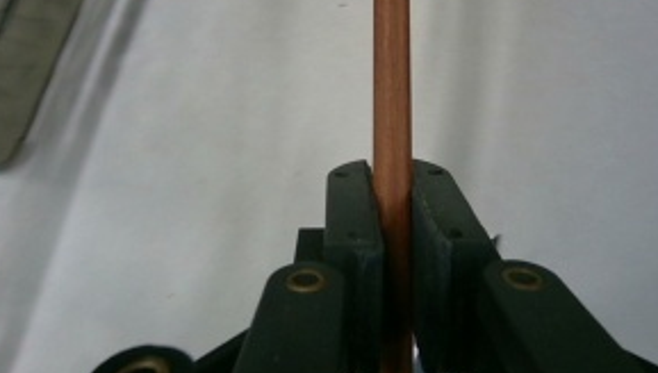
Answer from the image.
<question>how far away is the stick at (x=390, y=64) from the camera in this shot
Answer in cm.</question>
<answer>9.4 cm</answer>
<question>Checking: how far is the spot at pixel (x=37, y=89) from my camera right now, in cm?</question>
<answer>17.9 cm</answer>
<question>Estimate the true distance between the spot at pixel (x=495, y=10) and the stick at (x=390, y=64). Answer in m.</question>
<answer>0.103 m</answer>
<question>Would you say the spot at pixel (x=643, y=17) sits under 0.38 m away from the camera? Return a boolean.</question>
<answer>True</answer>
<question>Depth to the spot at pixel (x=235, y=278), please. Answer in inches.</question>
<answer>6.5 in</answer>
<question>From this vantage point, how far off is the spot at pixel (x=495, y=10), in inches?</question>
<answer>6.9 in</answer>
